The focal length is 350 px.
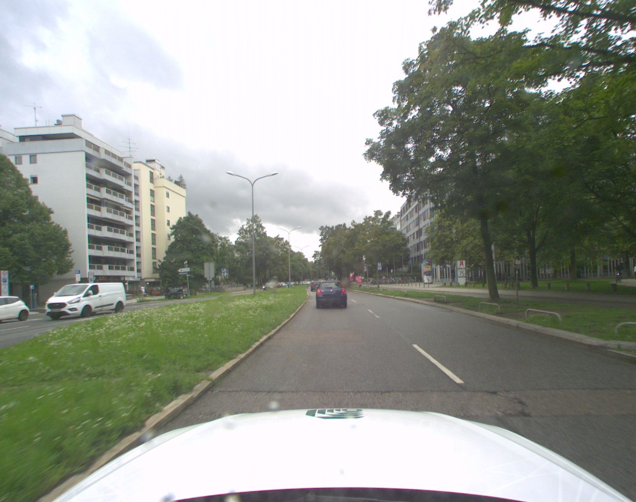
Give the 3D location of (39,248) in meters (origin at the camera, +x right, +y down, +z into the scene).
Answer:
(-33.42, -0.18, 42.89)

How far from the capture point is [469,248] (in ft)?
143

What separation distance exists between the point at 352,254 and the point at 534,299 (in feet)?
108

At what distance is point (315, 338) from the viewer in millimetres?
8781

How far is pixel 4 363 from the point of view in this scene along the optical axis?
19.9 ft

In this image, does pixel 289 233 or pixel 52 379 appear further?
pixel 289 233

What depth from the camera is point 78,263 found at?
4814cm

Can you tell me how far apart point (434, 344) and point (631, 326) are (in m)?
4.92

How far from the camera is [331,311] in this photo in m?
16.2

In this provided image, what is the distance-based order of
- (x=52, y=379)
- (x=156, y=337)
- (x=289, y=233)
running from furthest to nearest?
1. (x=289, y=233)
2. (x=156, y=337)
3. (x=52, y=379)

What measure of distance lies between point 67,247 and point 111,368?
46344 millimetres

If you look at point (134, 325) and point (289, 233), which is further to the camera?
point (289, 233)

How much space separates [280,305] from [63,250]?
128ft

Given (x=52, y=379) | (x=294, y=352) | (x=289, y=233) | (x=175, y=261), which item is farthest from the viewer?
(x=175, y=261)

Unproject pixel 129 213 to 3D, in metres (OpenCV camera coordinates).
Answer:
(-31.49, -5.99, 59.43)

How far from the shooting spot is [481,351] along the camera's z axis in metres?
6.94

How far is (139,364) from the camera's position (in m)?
5.52

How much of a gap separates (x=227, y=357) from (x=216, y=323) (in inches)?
161

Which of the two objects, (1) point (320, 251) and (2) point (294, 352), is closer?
(2) point (294, 352)

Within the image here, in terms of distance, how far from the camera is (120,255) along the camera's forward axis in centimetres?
5432

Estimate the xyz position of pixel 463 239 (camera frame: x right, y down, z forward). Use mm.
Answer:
(20248, -1487, 47430)

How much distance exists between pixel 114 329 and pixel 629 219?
846 inches

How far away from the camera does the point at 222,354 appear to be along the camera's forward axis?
6.31 metres
